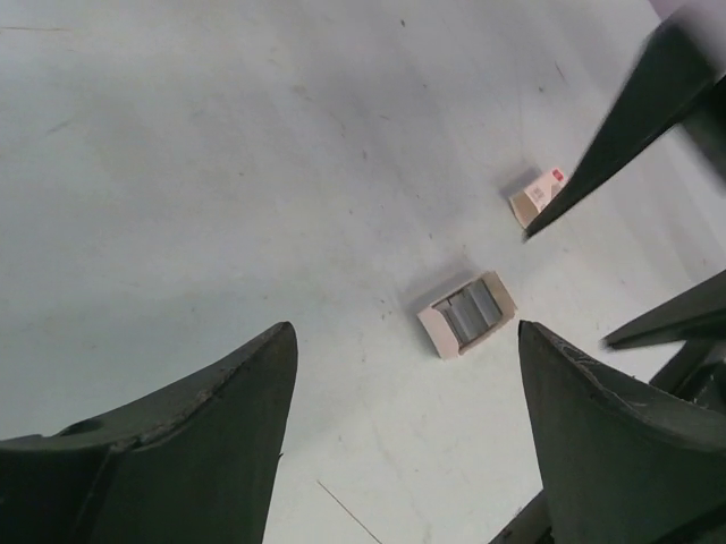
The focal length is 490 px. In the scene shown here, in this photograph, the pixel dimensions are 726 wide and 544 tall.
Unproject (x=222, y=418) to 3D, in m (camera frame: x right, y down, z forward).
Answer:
(-0.026, 0.027, 0.094)

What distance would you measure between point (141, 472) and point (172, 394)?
27mm

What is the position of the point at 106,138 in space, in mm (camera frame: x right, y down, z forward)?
(-113, -59, 227)

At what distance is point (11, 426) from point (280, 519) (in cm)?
10.2

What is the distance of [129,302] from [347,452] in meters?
0.113

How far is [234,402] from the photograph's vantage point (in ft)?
0.326

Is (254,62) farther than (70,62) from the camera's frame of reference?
Yes

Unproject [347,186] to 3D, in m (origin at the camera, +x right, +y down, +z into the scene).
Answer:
(-0.008, -0.048, 0.278)

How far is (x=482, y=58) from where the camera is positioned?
0.383 meters

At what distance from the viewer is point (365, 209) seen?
278mm

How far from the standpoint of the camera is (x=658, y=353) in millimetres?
357

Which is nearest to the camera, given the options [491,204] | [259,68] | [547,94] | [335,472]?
[335,472]

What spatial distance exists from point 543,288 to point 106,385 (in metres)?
0.257

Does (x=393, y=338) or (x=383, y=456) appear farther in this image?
(x=393, y=338)

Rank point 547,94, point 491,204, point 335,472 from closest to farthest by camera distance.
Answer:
point 335,472, point 491,204, point 547,94

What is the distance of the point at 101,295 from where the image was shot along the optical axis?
0.204 meters

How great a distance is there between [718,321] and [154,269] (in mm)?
225

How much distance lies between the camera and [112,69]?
0.240m

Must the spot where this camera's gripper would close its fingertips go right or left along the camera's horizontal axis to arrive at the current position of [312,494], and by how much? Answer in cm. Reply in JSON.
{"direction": "left", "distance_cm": 3.5}

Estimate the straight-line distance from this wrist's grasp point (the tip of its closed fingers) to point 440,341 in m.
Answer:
0.118

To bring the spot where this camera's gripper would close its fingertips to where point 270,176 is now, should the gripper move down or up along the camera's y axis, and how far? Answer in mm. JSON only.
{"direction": "up", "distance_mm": 68}

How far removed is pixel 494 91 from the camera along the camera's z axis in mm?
376

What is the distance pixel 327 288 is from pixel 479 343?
97mm

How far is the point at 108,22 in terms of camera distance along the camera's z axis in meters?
0.248

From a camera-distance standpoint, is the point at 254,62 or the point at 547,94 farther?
the point at 547,94

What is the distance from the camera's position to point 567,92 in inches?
16.88

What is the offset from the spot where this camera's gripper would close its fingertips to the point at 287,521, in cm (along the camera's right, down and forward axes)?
(-4.4, 8.5, 5.4)
